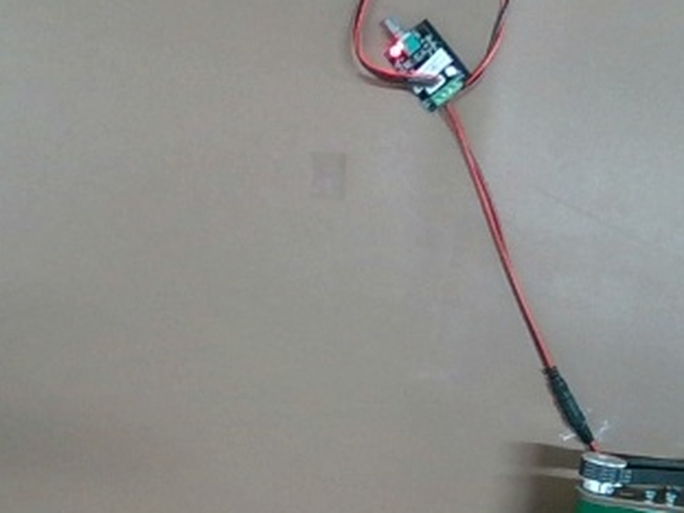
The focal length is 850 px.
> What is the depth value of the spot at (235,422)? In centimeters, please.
57
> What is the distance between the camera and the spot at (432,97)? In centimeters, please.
57
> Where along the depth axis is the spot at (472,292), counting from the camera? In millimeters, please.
582
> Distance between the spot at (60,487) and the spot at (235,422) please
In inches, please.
5
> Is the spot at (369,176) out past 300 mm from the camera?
Yes
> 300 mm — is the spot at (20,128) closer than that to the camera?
No
